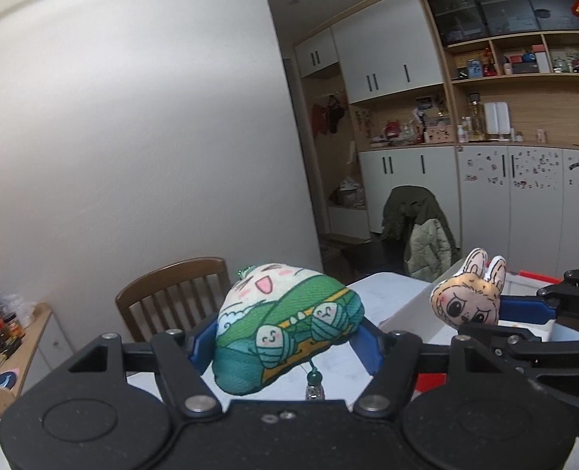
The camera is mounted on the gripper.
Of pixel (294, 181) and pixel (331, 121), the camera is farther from pixel (331, 121).
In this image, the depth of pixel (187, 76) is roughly 3 ft.
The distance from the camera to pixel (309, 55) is 9 ft.
